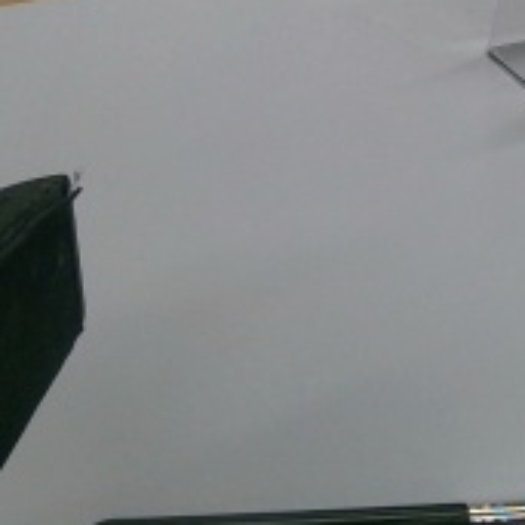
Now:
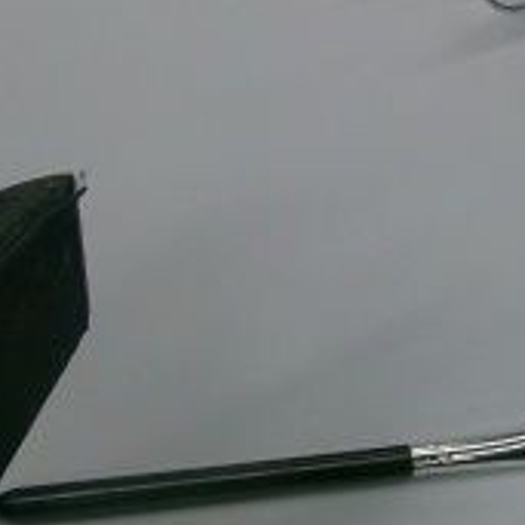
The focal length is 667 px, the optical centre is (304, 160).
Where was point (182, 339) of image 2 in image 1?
[252, 390]
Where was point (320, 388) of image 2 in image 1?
[379, 444]
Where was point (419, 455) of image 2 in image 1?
[472, 513]
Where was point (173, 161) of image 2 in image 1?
[242, 225]
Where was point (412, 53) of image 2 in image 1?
[461, 137]
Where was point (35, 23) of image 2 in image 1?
[115, 91]
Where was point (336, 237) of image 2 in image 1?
[392, 304]
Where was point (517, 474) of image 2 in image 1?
out of view
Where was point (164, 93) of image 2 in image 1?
[233, 162]
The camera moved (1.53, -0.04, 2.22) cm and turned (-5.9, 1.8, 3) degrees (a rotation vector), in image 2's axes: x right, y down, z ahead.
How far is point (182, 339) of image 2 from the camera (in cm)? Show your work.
Same point in image 1: (252, 390)
Lens distortion: small
Corrected for the turn = (252, 390) rotated by (5.9, -1.8, -3) degrees = (243, 319)
Shift in x = 243 − 182 = 61 px
Pixels from centre = 243 − 304 = -61 px
Depth = (focal length × move right − pixels from centre × move ahead) / shift = (667 × 1.53 − (-61) × 2.22) / 61 = (1020.51 − (-135.42)) / 61 = 1155.93 / 61 = 18.9 cm
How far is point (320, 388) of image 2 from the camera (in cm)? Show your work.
Same point in image 1: (379, 444)
Lens distortion: small
Corrected for the turn = (379, 444) rotated by (5.9, -1.8, -3) degrees = (368, 362)
Shift in x = 368 − 320 = 48 px
Pixels from centre = 368 − 304 = 64 px
Depth = (focal length × move right − pixels from centre × move ahead) / shift = (667 × 1.53 − 64 × 2.22) / 48 = (1020.51 − 142.08) / 48 = 878.43 / 48 = 18.3 cm
